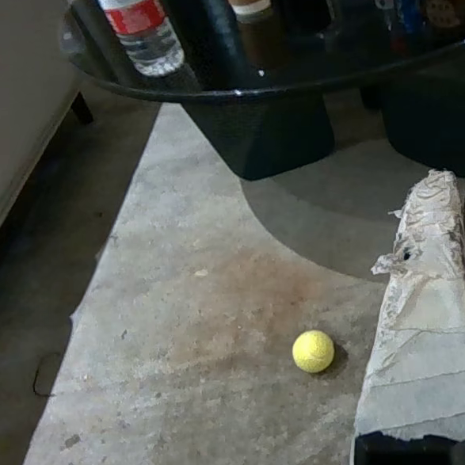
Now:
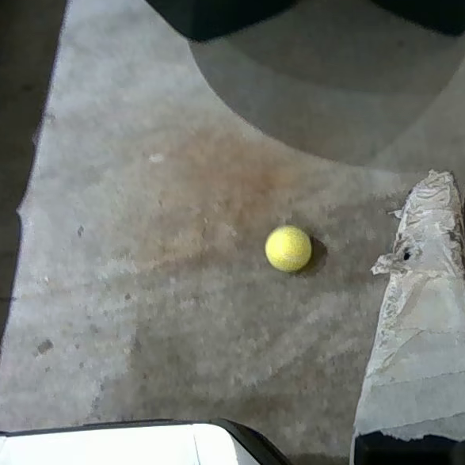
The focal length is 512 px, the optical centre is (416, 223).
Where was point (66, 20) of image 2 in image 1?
[141, 163]
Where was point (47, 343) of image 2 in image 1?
[75, 438]
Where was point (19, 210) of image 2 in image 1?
[72, 315]
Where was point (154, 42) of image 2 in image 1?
[212, 180]
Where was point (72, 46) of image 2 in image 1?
[142, 182]
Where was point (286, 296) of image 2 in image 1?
[307, 397]
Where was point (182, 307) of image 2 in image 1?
[208, 406]
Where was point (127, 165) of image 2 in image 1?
[174, 279]
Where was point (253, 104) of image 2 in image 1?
[291, 230]
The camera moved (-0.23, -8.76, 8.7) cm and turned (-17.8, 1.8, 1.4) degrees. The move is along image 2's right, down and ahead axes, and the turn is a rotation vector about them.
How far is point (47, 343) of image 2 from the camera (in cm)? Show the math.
Same point in image 1: (75, 438)
Lens distortion: small
Corrected for the turn = (75, 438) rotated by (17.8, -1.8, -1.4) degrees = (82, 278)
Shift in y = 278 - 343 = -65 px
Pixels from centre = 278 - 223 = 55 px
Depth = (focal length * move down - pixels from centre * move ahead) / shift = (512 * (-8.76) - 55 * 8.7) / (-65) = (-4485.12 - 478.5) / (-65) = -4963.62 / (-65) = 76.4 cm
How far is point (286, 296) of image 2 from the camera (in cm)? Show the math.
Same point in image 1: (307, 397)
Lens distortion: small
Corrected for the turn = (307, 397) rotated by (17.8, -1.8, -1.4) degrees = (299, 235)
Shift in y = 235 - 296 = -61 px
Pixels from centre = 235 - 223 = 12 px
Depth = (focal length * move down - pixels from centre * move ahead) / shift = (512 * (-8.76) - 12 * 8.7) / (-61) = (-4485.12 - 104.4) / (-61) = -4589.52 / (-61) = 75.2 cm
